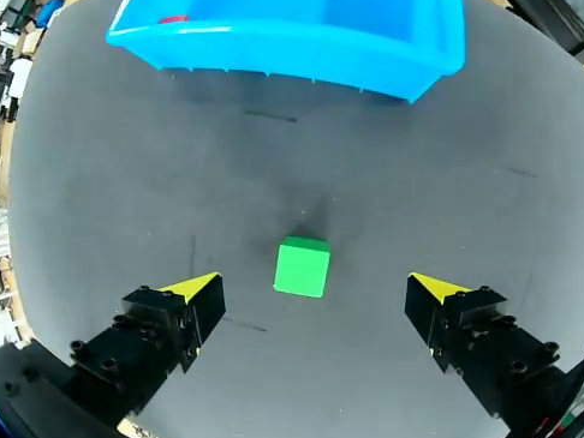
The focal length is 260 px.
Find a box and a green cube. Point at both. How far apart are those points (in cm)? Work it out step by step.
Box: at (293, 29), depth ≈ 10.0 cm
Green cube: at (302, 267), depth ≈ 13.9 cm
Gap across the image ≈ 11.8 cm
Depth gap = 13.9 − 10.0 = 3.9 cm
Straight-line distance = √(gap across the image² + depth gap²) = √(11.8² + 3.9²) = 12.4 cm
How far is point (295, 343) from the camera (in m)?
0.169
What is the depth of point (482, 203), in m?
0.166
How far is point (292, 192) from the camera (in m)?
0.167
